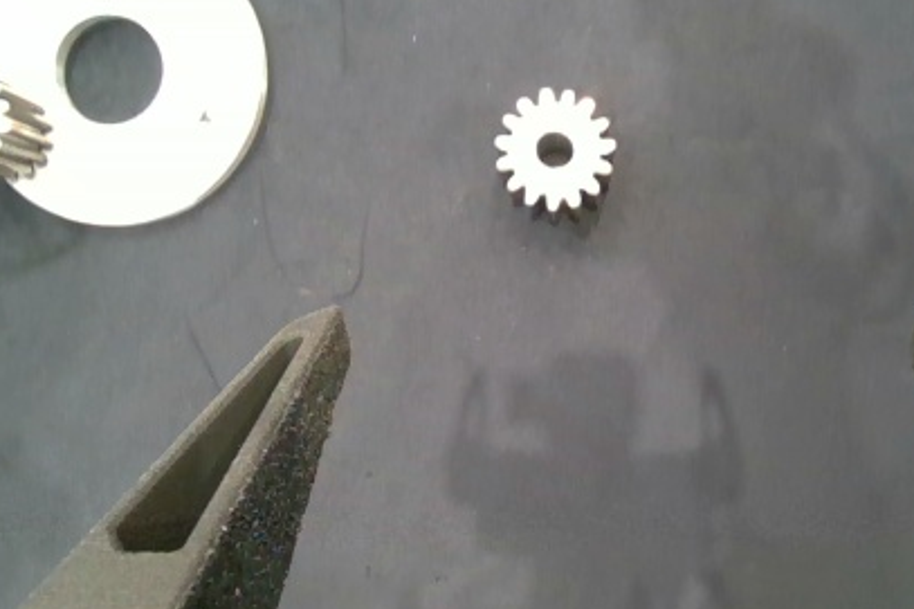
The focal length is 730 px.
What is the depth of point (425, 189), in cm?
33.1
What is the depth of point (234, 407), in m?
0.10
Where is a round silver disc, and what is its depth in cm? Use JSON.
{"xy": [135, 169], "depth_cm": 32.6}
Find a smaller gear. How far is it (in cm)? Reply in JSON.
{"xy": [555, 147], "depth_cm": 31.3}
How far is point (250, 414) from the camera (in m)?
0.10
